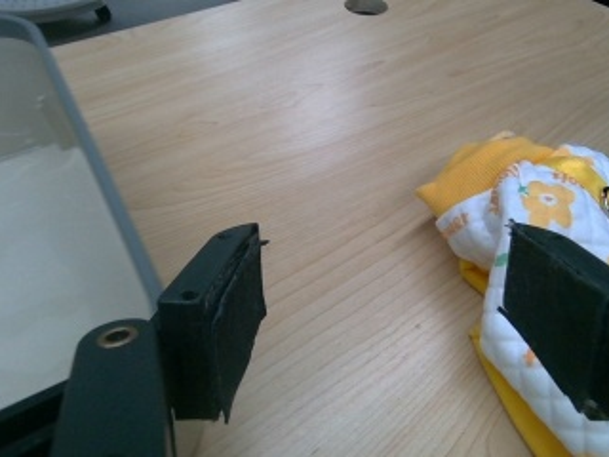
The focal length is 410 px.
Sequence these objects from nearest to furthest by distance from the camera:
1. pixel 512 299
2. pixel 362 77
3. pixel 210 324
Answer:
pixel 210 324
pixel 512 299
pixel 362 77

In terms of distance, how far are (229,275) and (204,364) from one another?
1.7 centimetres

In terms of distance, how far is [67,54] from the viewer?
0.402 meters

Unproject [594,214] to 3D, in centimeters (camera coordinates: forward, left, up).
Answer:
(18.5, -13.9, 0.7)

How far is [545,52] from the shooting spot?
39.4cm

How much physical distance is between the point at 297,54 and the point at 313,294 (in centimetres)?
26.0

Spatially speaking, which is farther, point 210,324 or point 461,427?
point 461,427

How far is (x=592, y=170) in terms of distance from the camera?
204 mm

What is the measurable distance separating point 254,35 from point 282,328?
32.1 centimetres

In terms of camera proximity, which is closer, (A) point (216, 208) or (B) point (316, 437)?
(B) point (316, 437)

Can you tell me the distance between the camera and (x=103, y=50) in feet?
1.331

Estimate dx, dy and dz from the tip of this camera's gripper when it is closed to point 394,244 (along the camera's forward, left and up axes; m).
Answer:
(0.139, -0.036, -0.002)

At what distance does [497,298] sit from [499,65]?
0.961ft

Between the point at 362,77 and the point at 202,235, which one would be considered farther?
the point at 362,77

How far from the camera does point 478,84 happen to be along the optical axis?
1.177ft

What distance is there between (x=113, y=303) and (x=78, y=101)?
20.5cm

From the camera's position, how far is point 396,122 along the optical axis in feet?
1.072

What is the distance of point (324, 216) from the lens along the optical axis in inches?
10.51

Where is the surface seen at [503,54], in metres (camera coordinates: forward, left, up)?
(0.393, -0.198, 0.173)

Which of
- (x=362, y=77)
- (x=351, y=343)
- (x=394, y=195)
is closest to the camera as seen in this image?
(x=351, y=343)

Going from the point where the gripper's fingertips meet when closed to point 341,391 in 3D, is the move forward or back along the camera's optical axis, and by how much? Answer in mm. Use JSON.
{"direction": "forward", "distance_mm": 85}

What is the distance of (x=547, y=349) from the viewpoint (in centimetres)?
8.0

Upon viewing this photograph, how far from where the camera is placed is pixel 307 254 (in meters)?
0.249

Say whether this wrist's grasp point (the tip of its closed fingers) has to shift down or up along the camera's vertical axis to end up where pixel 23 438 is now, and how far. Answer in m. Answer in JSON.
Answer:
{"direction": "down", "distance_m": 0.023}

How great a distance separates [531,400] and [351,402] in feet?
0.259

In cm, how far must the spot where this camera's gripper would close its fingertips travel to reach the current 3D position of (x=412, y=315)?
12.2

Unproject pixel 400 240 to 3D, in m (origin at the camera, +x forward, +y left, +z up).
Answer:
(0.252, -0.060, -0.008)
